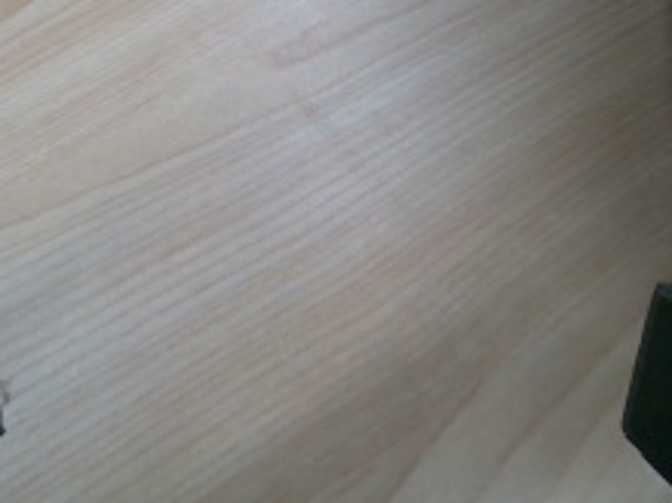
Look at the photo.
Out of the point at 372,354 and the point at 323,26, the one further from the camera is the point at 323,26.
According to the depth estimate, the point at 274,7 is 7.1 in from the camera.
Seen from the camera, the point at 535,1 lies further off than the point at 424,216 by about 1.3 in.
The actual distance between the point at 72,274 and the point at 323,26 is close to 3.6 in.
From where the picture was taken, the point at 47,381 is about 5.2 in away.
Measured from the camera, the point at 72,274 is 5.6 in away.
